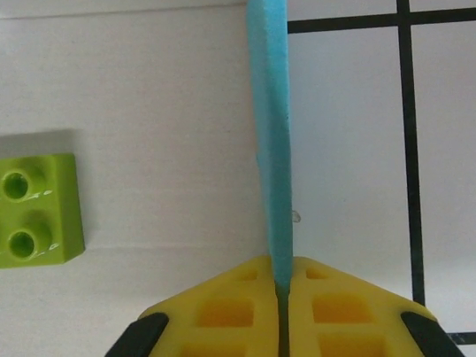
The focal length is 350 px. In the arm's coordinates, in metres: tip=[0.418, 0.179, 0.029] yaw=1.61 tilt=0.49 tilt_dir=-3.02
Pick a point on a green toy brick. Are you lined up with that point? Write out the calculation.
Green toy brick: at (37, 230)
Where the gripper would land: (283, 258)
Offset right in the picture ≈ -0.069 m
Offset up in the picture ≈ 0.012 m
Picture right, in the arm's axes = (cos(yaw), sin(yaw)) = (cos(1.61), sin(1.61)) = (-0.039, 0.999)
Picture up, in the arm's axes = (-sin(yaw), cos(yaw)) = (-0.999, -0.039)
Move = offset right × picture right + offset up × picture up = -0.069 × (-0.039, 0.999) + 0.012 × (-0.999, -0.039) = (-0.009, -0.069) m
Target = tip + move = (0.418, 0.179) + (-0.009, -0.069) = (0.409, 0.110) m
Length of the move = √((-0.009)² + (-0.069)²) = 0.070 m
Lined up (within 0.02 m)? 0.070 ≥ 0.02, so no
